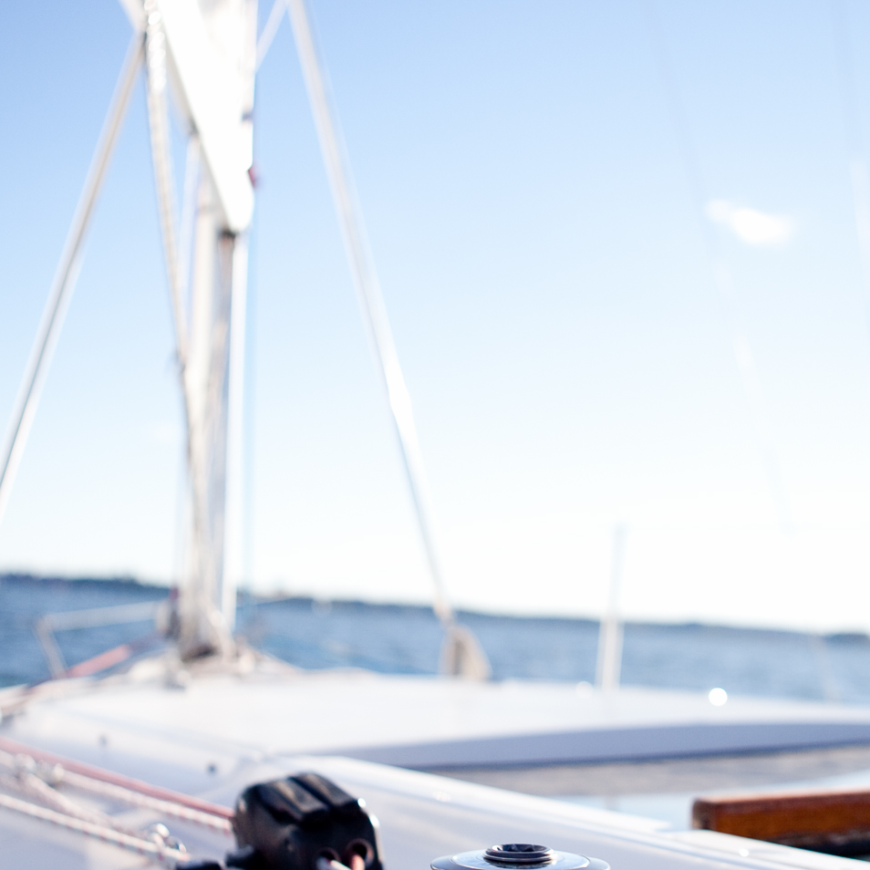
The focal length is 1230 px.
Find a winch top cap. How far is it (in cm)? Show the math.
Position in the image: (518, 865)
Opposite edges: (430, 864), (610, 869)
Size in pixels = √((610 - 430)² + (869 - 864)²) = 180 px
Physical size ≈ 9.3 cm
Depth = focal length × physical size / size in pixels = 1230 × 9.3 / 180 = 63.5 cm
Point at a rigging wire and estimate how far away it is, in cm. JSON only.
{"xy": [365, 281], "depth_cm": 270.9}
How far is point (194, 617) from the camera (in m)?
2.374
